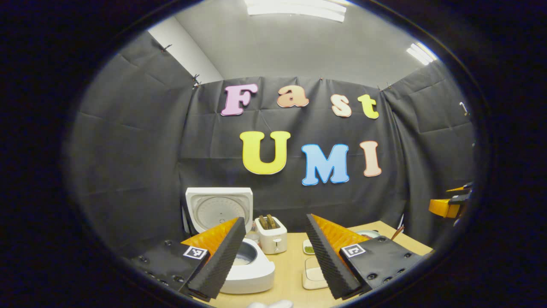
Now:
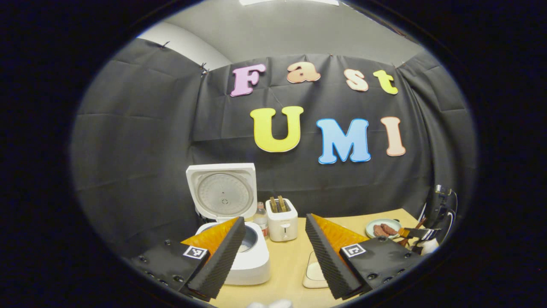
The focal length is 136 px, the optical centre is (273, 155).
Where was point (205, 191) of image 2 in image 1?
[203, 212]
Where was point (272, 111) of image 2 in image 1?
[261, 135]
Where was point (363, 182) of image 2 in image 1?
[342, 200]
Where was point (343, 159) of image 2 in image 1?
[324, 181]
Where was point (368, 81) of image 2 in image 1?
[352, 106]
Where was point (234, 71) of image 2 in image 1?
[226, 88]
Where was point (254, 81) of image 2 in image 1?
[245, 102]
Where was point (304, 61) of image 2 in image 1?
[294, 85]
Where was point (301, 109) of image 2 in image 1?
[288, 135]
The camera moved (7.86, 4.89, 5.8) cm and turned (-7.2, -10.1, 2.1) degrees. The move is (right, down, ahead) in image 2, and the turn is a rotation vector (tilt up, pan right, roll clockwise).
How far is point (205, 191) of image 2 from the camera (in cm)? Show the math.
Same point in image 1: (203, 212)
Lens distortion: too large to triangulate
Depth: about 45.8 cm
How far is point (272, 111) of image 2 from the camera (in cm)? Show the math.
Same point in image 1: (261, 135)
Lens distortion: too large to triangulate
Depth: about 89.2 cm
